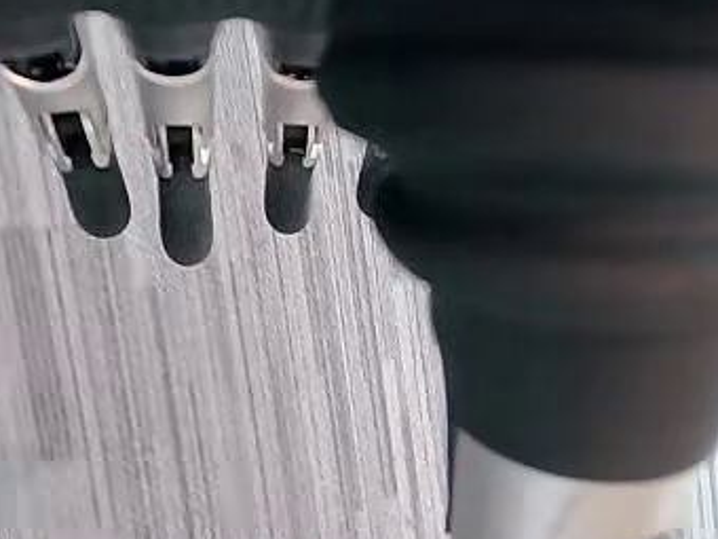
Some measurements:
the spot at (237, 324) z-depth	75 cm.
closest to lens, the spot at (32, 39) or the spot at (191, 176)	The spot at (32, 39).
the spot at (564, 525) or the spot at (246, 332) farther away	The spot at (246, 332).
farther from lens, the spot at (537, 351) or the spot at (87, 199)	The spot at (87, 199).
